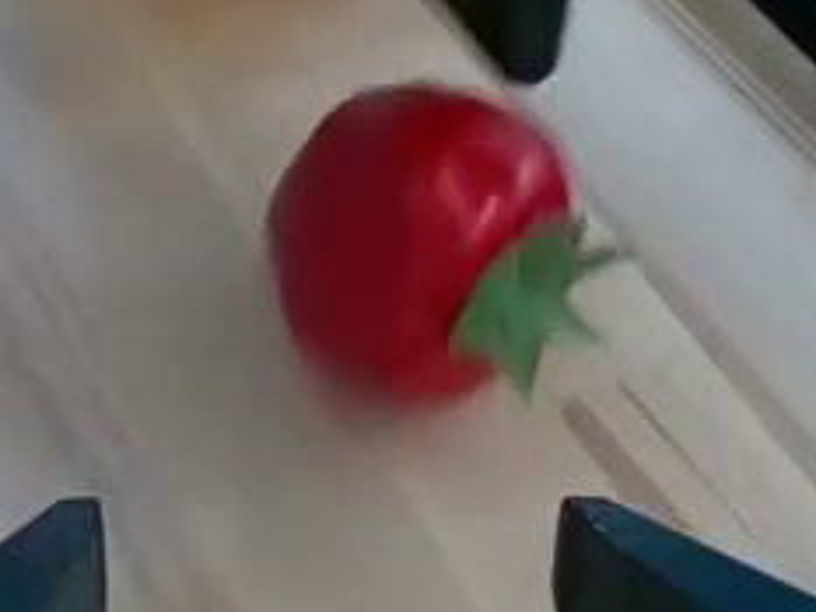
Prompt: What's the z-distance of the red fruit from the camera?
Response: 22.1 centimeters

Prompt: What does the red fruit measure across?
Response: 6.4 centimeters

